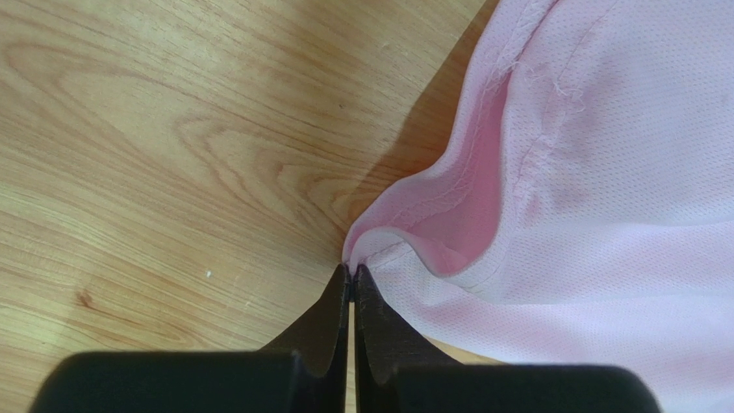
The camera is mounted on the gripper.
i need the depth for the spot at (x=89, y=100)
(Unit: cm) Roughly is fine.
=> 11 cm
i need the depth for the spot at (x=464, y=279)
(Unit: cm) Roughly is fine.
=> 15 cm
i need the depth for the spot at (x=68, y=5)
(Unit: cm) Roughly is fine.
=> 10 cm
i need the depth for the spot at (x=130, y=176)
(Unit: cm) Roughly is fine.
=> 13 cm
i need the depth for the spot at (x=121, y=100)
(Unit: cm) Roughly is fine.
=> 11 cm
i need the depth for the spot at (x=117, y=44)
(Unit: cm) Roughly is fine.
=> 11 cm
